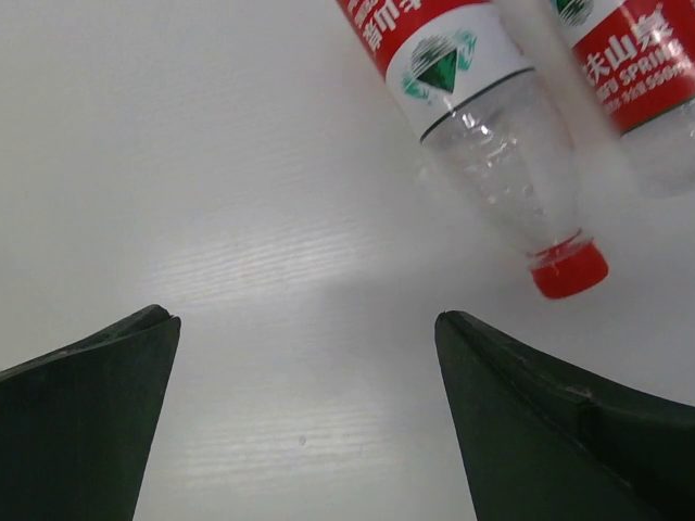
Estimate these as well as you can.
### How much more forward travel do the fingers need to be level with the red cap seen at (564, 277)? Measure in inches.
2.1 inches from the fingertips.

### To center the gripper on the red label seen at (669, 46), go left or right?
Right, as far as I can tell.

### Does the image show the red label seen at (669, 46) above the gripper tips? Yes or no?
Yes.

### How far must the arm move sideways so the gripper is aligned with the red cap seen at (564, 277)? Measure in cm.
12.1 centimetres to the right to line up with the red cap seen at (564, 277).

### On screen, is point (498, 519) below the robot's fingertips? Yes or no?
Yes.

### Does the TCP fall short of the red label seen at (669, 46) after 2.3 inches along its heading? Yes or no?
Yes.

